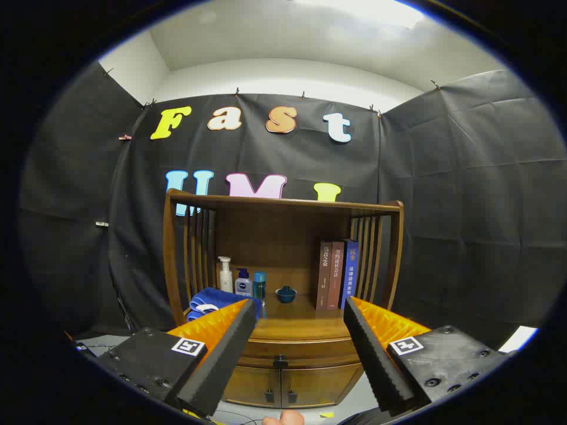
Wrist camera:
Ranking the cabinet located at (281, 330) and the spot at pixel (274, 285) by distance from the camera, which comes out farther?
the spot at pixel (274, 285)
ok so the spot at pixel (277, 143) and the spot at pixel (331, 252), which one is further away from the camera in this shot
the spot at pixel (277, 143)
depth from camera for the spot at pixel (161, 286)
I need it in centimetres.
102.0cm
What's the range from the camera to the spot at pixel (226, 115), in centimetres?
113.1cm
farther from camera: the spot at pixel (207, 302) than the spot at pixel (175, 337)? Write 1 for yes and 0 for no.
1
